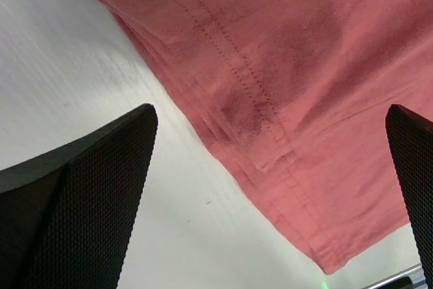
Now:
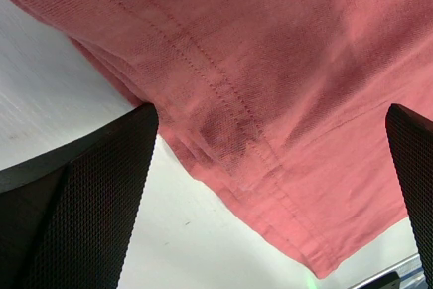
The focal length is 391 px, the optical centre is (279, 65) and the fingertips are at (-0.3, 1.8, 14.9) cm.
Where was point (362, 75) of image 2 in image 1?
[371, 69]
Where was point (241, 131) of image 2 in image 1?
[258, 112]
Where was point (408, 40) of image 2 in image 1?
[414, 37]
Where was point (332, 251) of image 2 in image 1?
[340, 247]
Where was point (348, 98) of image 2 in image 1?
[357, 90]
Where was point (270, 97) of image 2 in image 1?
[285, 83]
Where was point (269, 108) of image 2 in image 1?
[284, 93]
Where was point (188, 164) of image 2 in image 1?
[208, 142]
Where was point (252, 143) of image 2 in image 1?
[267, 123]
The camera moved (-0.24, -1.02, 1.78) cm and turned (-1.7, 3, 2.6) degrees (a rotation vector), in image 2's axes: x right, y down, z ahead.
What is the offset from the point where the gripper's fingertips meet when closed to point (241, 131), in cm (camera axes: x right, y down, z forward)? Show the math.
In image 1: (258, 112)
Lens distortion: small
Corrected for the turn = (258, 112) rotated by (1.7, -3, -2.6) degrees = (239, 102)
Shift in y = 102 - 131 = -29 px
Pixels from centre = 102 - 65 = 37 px
Depth = (focal length * move down - pixels from centre * move ahead) / shift = (391 * (-1.02) - 37 * 1.78) / (-29) = (-398.82 - 65.86) / (-29) = -464.68 / (-29) = 16.0 cm
Right of the camera = (x - centre x) * depth / focal length = (241 - 279) * 16.0 / 391 = -1.6 cm
Down from the camera = (y - centre y) * depth / focal length = (131 - 65) * 16.0 / 391 = 2.7 cm
Offset = (right, down, depth) - fingertips = (-1.6, 2.7, 16.0) - (-0.3, 1.8, 14.9) = (-1.3, 0.9, 1.1) cm
Between the fingers? maybe
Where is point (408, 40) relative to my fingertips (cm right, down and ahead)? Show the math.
In image 1: (414, 37)
Lens distortion: small
Corrected for the turn = (414, 37) rotated by (1.7, -3, -2.6) degrees = (390, 20)
Shift in y = 20 - 40 = -20 px
Pixels from centre = 20 - 65 = -45 px
Depth = (focal length * move down - pixels from centre * move ahead) / shift = (391 * (-1.02) - (-45) * 1.78) / (-20) = (-398.82 - (-80.1)) / (-20) = -318.72 / (-20) = 15.9 cm
Right of the camera = (x - centre x) * depth / focal length = (408 - 279) * 15.9 / 391 = 5.2 cm
Down from the camera = (y - centre y) * depth / focal length = (40 - 65) * 15.9 / 391 = -1.0 cm
Offset = (right, down, depth) - fingertips = (5.2, -1.0, 15.9) - (-0.3, 1.8, 14.9) = (5.5, -2.8, 1.0) cm
Between the fingers? no
